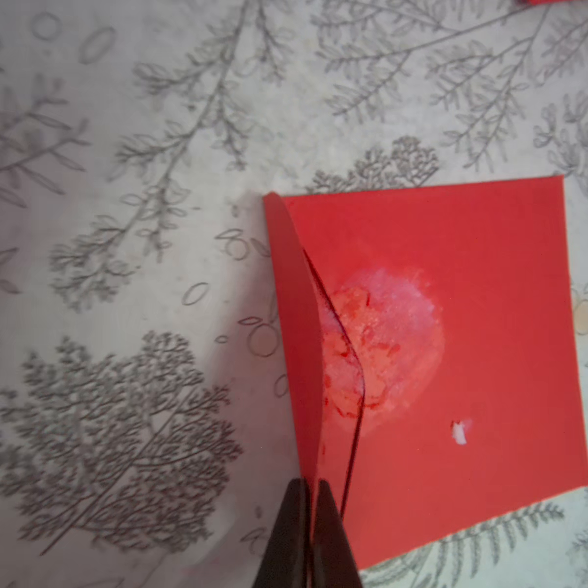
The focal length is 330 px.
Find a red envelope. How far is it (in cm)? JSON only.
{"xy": [425, 284], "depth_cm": 10.6}
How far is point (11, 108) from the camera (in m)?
0.078
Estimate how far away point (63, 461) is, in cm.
8.3
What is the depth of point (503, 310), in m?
0.114
